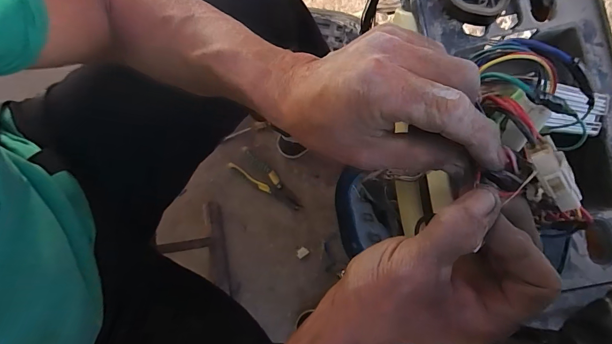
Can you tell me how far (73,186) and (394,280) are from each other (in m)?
0.385

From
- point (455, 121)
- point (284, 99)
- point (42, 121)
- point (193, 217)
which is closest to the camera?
point (455, 121)

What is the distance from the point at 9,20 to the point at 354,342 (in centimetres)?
30.8

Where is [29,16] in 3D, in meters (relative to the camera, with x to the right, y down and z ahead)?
(-0.192, -0.109, 0.265)

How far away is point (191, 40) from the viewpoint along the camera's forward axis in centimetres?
29.2

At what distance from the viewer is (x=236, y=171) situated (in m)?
0.865

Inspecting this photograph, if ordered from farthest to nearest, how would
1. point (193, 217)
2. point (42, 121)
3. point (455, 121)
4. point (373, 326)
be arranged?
point (193, 217) > point (42, 121) > point (373, 326) > point (455, 121)

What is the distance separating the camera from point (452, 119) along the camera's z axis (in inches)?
6.68

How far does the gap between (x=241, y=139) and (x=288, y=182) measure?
0.159 m

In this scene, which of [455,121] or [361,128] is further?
[361,128]

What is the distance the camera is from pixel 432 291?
0.176 meters

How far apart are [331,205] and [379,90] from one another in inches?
25.99

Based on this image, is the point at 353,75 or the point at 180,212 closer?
the point at 353,75

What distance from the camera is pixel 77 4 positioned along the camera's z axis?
32.1cm

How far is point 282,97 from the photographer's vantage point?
0.236m

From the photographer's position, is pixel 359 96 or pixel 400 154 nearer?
pixel 359 96

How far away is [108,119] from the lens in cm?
51.1

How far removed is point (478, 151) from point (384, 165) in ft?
0.181

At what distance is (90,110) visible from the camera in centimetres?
49.9

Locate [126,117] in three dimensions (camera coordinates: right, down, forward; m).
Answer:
(-0.249, -0.076, 0.518)

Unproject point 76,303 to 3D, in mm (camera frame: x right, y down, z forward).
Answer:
(-202, 117, 332)

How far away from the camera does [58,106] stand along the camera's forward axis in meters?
0.480

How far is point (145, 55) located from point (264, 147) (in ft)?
1.841
